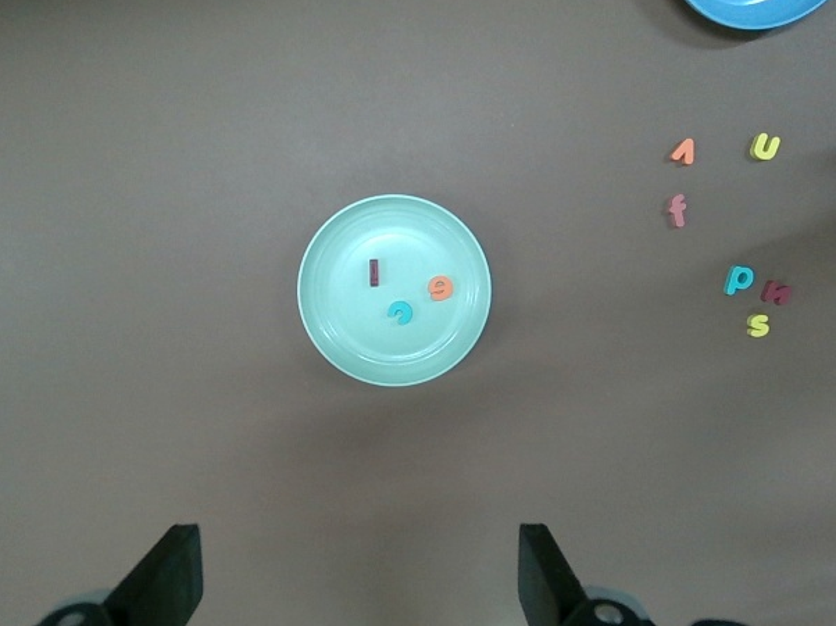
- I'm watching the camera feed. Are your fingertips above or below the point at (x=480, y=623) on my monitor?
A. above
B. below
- A. above
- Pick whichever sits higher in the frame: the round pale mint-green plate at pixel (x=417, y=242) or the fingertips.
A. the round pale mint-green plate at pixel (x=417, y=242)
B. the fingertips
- A. the round pale mint-green plate at pixel (x=417, y=242)
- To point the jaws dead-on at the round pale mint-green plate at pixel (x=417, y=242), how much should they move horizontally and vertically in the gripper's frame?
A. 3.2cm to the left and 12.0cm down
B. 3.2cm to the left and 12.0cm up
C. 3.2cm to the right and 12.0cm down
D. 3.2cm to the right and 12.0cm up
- D. 3.2cm to the right and 12.0cm up
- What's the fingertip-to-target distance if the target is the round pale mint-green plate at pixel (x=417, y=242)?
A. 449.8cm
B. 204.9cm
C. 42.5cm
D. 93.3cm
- C. 42.5cm
